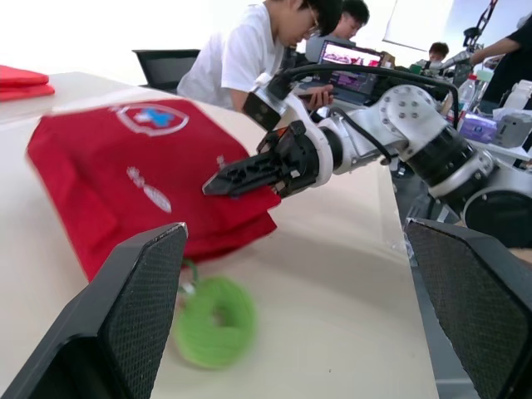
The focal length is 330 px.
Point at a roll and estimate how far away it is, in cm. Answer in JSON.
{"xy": [214, 321], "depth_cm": 24.2}
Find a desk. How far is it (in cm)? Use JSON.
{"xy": [337, 241], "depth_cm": 36.8}
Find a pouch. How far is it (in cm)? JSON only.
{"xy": [140, 179], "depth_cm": 28.4}
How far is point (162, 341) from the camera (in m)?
0.080
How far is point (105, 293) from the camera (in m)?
0.062
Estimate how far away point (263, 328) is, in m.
0.248
